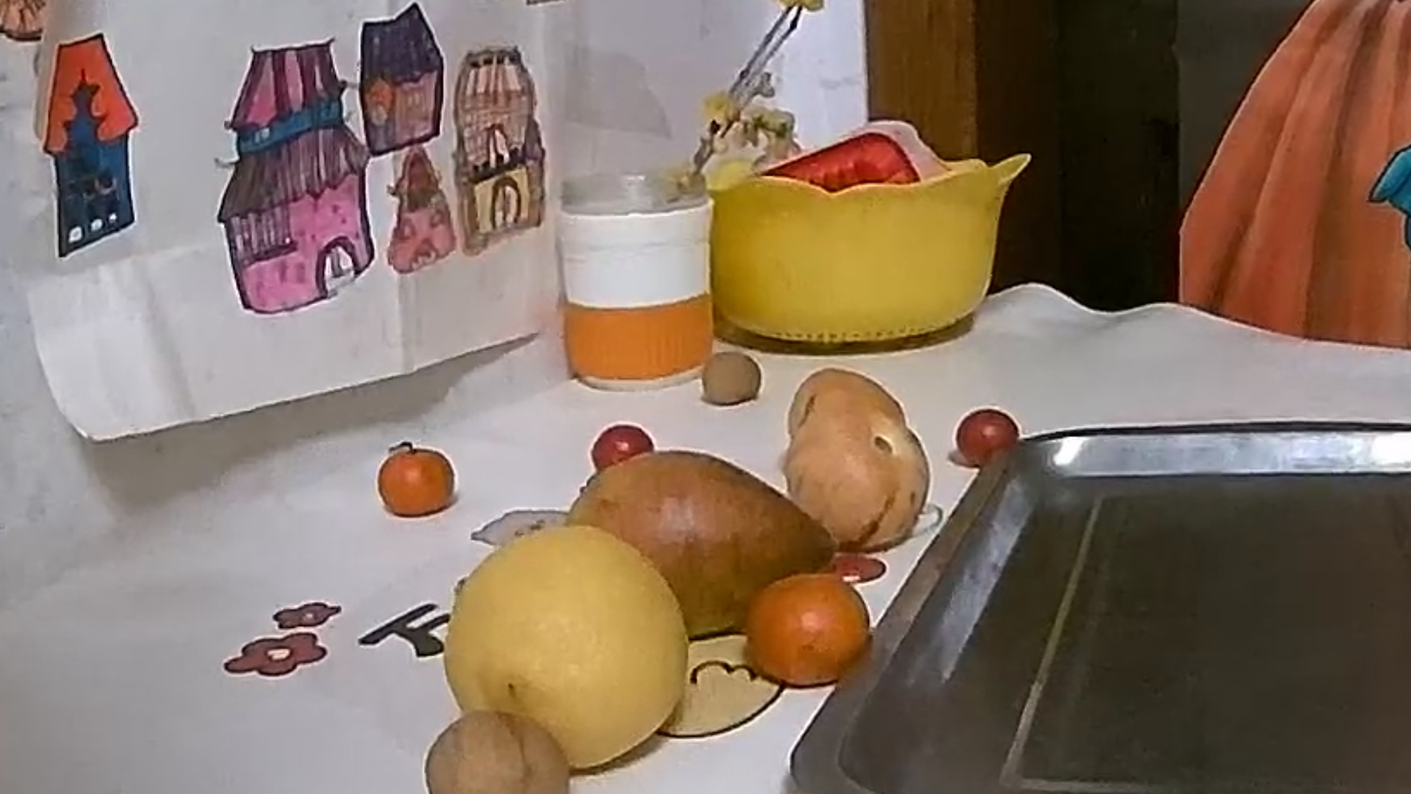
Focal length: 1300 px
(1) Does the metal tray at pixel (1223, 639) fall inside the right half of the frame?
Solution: yes
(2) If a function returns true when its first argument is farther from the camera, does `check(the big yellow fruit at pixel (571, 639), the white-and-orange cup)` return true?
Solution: no
